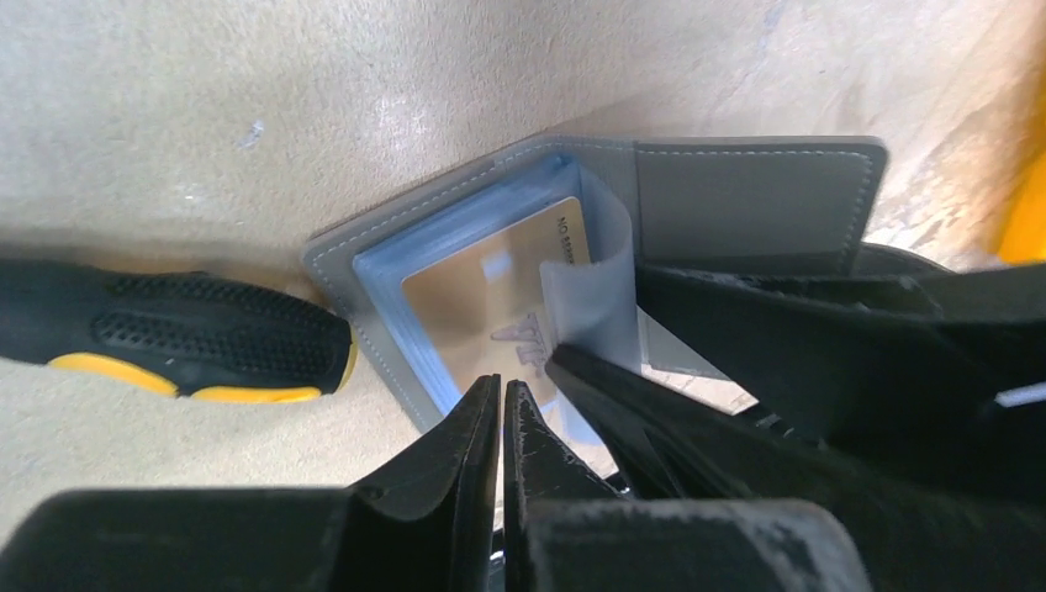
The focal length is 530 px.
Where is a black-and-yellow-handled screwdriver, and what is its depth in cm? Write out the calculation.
Location: (185, 333)
Edges: (165, 392), (183, 274)
Apparent size = sqrt((183 - 165)^2 + (392 - 274)^2) = 119 px
Physical size: about 2.7 cm
Depth = focal length * physical size / apparent size = 530 * 2.7 / 119 = 12.0 cm
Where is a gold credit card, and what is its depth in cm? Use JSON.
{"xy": [494, 296], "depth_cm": 15.7}
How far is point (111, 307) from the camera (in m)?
0.11
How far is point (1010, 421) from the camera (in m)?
0.10
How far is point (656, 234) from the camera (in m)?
0.16
